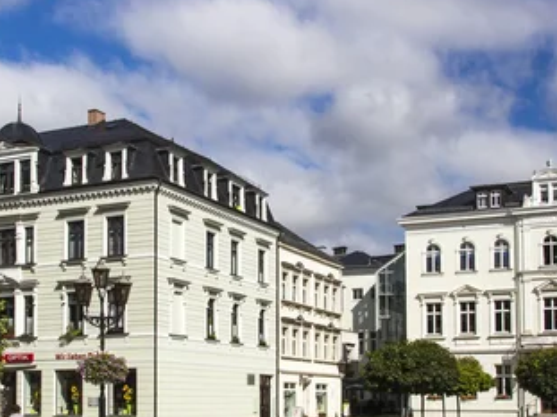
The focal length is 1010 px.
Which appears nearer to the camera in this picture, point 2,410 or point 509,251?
point 2,410

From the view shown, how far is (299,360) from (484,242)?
1376 centimetres

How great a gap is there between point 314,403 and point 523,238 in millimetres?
16793

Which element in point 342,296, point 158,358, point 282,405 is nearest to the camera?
point 158,358

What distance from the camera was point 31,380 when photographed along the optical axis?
48.5 meters

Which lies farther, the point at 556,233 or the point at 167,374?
the point at 556,233

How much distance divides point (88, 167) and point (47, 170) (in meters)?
2.76

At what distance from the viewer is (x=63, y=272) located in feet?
157

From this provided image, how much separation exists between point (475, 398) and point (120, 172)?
27808mm

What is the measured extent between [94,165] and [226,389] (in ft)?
43.7

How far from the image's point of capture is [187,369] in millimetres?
47447

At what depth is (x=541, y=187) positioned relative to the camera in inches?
2457

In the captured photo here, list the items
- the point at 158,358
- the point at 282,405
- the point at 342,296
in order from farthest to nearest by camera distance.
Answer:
the point at 342,296 > the point at 282,405 > the point at 158,358

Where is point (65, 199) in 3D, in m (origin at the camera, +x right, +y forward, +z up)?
(-10.30, 48.19, 0.43)

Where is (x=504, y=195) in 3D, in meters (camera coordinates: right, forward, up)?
(14.19, 63.93, 0.79)

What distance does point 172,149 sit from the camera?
4842cm

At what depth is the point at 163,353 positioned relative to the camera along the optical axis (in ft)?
150

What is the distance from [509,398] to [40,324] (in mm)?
29322

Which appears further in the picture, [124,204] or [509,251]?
[509,251]

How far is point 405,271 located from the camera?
2815 inches

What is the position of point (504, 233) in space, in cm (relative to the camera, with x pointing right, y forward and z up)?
(1399, 6302, -156)

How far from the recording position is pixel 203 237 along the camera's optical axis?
50.2m

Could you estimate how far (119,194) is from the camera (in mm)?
46923
